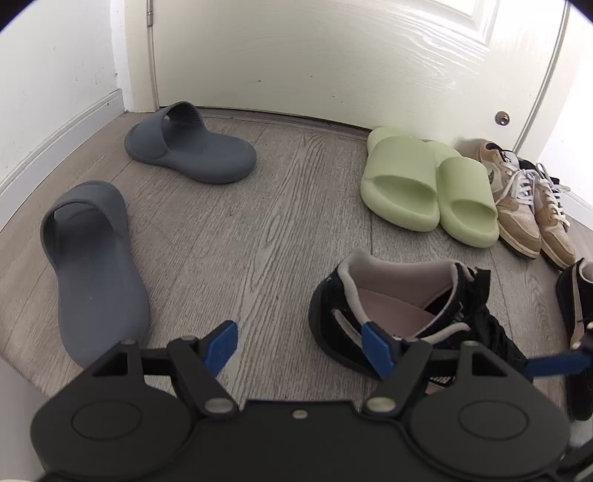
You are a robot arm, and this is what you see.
<question>Please tell me the depth of the white door at [334, 56] as seen from the camera.</question>
<answer>roughly 15 inches</answer>
<question>What depth does the camera see the surface at [438, 96] at?</question>
<answer>roughly 16 inches</answer>
<question>distance camera the surface at [268, 375]</question>
<answer>roughly 8 inches</answer>
<question>how far away is the surface at [247, 253] from the camera in this shot</question>
<answer>roughly 11 inches</answer>
<question>How far is the surface at [258, 51] from me, looking through this camera?</question>
<answer>roughly 16 inches</answer>
<question>Which is at less depth: the surface at [514, 339] or the surface at [325, 136]?</question>
<answer>the surface at [514, 339]</answer>
<question>Find the real distance, not the image one, between the surface at [514, 339] and the white door at [334, 56].</question>
<answer>roughly 20 inches</answer>
<question>The surface at [161, 236] — depth?</question>
<answer>roughly 11 inches</answer>
